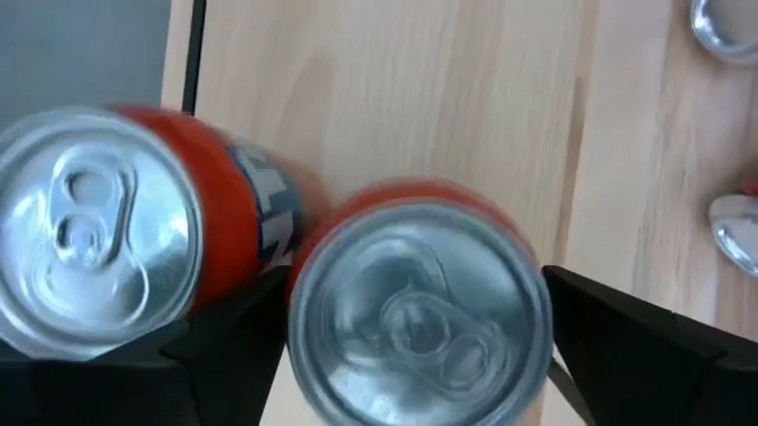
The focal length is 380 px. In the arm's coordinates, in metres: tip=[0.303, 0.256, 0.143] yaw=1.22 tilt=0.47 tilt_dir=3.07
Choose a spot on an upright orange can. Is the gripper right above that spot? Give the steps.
Upright orange can: pixel (417, 314)
Going straight down, the gripper lands at: (417, 283)
Offset right in the picture ≈ 0.001 m
Offset up in the picture ≈ -0.004 m
Picture right, in the arm's axes = (cos(yaw), sin(yaw)) = (cos(1.22), sin(1.22)) = (0.344, 0.939)
Picture up, in the arm's axes = (-sin(yaw), cos(yaw)) = (-0.939, 0.344)
Move = offset right × picture right + offset up × picture up = 0.001 × (0.344, 0.939) + (-0.004) × (-0.939, 0.344) = (0.004, 0.000) m
New position = tip + move = (0.303, 0.256) + (0.004, 0.000) = (0.307, 0.256) m
Length of the move = √(0.004² + 0.000²) = 0.004 m
Lined up (within 0.02 m)? 0.004 < 0.02, so yes
